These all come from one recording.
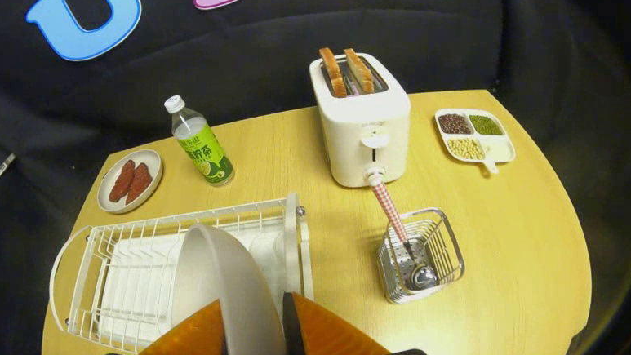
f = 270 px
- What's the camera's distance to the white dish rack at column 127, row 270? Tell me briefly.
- Maybe 0.379 meters.
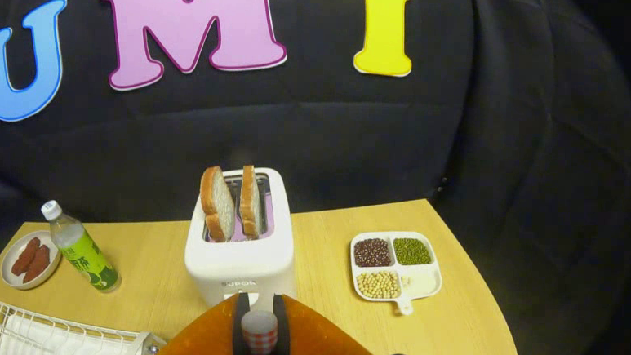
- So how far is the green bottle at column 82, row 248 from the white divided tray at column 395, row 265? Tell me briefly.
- Roughly 0.501 meters.
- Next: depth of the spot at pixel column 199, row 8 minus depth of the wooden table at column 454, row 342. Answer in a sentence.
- The spot at pixel column 199, row 8 sits 0.087 meters further back.
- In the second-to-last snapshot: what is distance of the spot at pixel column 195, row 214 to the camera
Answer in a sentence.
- Its depth is about 0.367 meters.
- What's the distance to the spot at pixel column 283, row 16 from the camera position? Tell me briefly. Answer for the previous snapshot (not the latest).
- About 0.502 meters from the camera.
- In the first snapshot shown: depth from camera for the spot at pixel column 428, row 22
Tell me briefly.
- 0.554 meters.
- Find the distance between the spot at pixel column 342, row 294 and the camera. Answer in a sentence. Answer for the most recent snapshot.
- Its depth is about 0.382 meters.
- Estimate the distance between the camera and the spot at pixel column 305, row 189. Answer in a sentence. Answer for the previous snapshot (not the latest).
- The depth is 0.466 meters.
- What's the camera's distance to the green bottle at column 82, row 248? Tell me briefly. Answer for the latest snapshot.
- 0.273 meters, roughly.
